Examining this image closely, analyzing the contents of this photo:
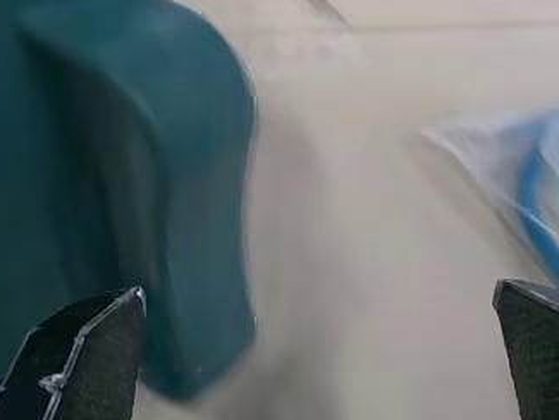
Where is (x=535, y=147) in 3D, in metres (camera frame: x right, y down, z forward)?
(0.069, -0.017, 0.187)

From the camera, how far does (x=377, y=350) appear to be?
13.9 centimetres

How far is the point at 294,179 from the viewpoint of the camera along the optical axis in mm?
182

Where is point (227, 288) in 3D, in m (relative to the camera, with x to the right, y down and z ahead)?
(-0.009, 0.014, 0.122)

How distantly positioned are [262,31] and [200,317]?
0.479 feet

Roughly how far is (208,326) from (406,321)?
46mm

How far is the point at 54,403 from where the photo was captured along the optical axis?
6.4 cm

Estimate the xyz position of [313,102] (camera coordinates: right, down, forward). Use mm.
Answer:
(10, -33, 208)

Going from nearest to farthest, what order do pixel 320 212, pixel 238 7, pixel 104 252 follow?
pixel 104 252
pixel 320 212
pixel 238 7

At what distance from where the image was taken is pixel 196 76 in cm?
8.7

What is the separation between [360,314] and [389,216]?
34 millimetres

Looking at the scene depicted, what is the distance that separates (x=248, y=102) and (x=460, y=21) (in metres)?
0.18

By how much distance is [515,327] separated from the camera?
94mm

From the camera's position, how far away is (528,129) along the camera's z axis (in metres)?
0.19

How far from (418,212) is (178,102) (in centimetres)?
10.1

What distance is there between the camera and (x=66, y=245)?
111 mm

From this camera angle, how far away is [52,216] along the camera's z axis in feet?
0.34

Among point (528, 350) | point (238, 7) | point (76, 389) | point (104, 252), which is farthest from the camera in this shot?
point (238, 7)

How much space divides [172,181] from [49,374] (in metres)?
0.03

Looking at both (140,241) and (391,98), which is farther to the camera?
(391,98)

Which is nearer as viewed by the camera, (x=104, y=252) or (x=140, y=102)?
(x=140, y=102)

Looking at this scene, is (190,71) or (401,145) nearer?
(190,71)

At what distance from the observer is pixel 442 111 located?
0.20 meters
